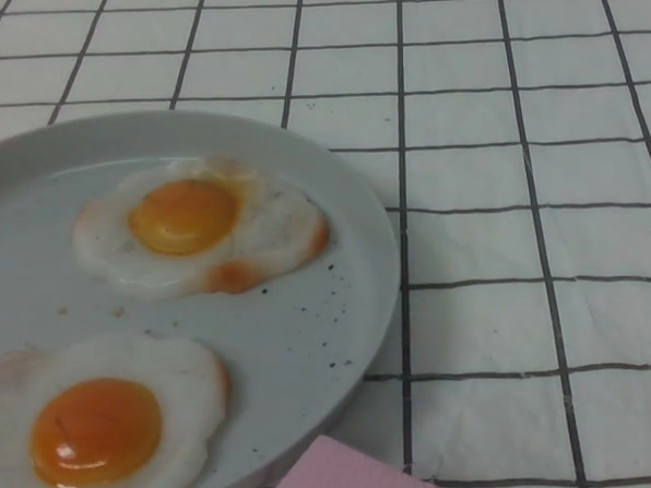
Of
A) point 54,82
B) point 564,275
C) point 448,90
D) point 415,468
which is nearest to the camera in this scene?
point 415,468

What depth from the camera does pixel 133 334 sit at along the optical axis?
1.039ft

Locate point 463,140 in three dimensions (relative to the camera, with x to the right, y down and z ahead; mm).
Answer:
(55, -41, 390)

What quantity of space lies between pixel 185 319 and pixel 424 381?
0.083 meters

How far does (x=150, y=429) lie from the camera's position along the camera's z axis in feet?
0.934

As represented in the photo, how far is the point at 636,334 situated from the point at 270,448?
11.8 centimetres

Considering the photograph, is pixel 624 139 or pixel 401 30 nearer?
pixel 624 139

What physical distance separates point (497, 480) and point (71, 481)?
0.117 meters

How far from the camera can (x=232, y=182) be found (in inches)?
14.52

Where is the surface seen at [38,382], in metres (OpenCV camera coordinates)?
(-0.086, 0.042, 0.304)

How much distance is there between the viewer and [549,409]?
11.21 inches

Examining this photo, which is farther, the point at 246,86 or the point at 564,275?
the point at 246,86

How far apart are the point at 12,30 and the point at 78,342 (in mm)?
231

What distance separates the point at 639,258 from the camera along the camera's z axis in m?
0.329

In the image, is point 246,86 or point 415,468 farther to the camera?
point 246,86

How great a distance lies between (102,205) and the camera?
368 millimetres

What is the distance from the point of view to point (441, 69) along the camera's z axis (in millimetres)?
432

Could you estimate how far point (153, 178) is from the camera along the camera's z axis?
37.9 cm

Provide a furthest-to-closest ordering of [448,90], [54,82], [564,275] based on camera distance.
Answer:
[54,82], [448,90], [564,275]

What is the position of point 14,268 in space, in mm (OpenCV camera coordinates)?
(-108, 9, 354)

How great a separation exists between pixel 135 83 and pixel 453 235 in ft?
0.578

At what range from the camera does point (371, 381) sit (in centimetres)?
30.1

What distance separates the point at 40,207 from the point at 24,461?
12.4 centimetres
